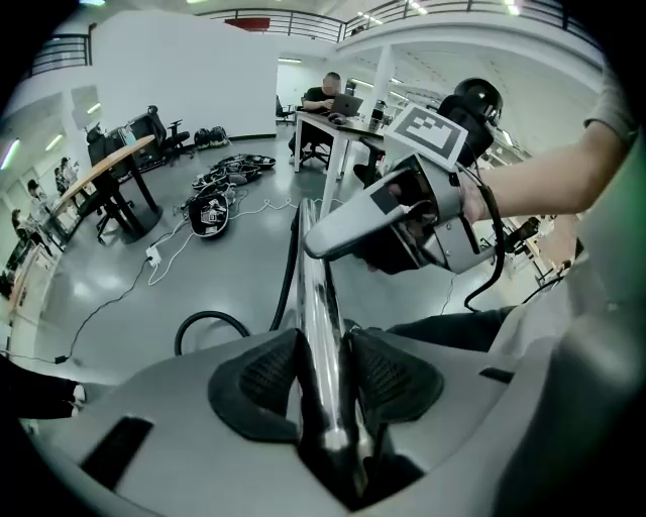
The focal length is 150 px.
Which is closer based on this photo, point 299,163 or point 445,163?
point 445,163

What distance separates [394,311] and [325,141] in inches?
85.33

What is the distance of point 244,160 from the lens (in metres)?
1.69

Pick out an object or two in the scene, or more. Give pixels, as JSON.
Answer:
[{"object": "chrome wand", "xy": [318, 303]}]

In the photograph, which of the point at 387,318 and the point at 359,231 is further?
the point at 387,318

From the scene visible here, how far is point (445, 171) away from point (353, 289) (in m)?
0.95

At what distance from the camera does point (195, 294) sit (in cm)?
78.7

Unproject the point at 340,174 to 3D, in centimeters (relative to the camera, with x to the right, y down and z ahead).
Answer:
(26.0, -116.3, 202.7)

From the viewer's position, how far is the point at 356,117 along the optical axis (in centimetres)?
124.1

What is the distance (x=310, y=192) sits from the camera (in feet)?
5.33

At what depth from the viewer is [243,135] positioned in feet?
8.61

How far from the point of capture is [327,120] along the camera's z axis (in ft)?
2.86

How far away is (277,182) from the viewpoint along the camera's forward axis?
1.67 meters

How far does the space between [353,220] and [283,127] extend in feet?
17.93

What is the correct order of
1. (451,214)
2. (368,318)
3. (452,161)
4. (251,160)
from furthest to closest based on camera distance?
(251,160)
(368,318)
(451,214)
(452,161)

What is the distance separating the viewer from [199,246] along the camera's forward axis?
0.99m

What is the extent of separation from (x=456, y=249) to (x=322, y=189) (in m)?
1.76

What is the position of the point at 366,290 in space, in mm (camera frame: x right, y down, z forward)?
(302, 240, 1002)
